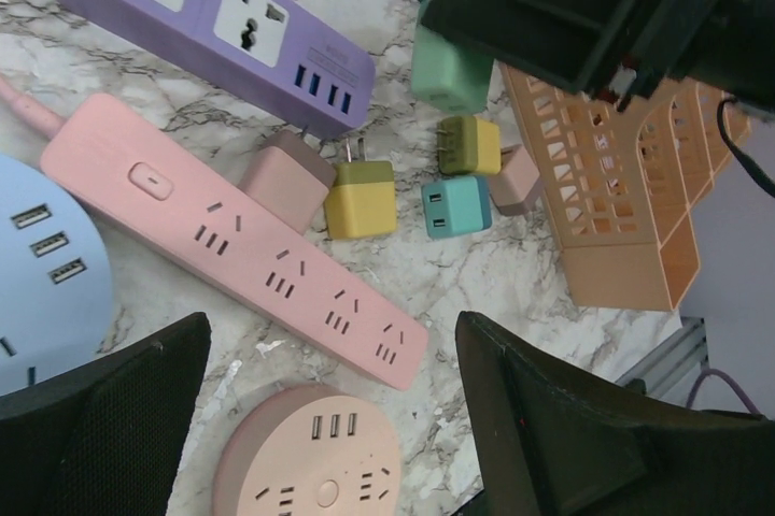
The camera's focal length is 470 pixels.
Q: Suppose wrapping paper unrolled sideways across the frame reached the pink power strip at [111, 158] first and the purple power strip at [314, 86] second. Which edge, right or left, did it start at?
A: left
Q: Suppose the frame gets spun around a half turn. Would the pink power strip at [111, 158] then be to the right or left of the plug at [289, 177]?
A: right
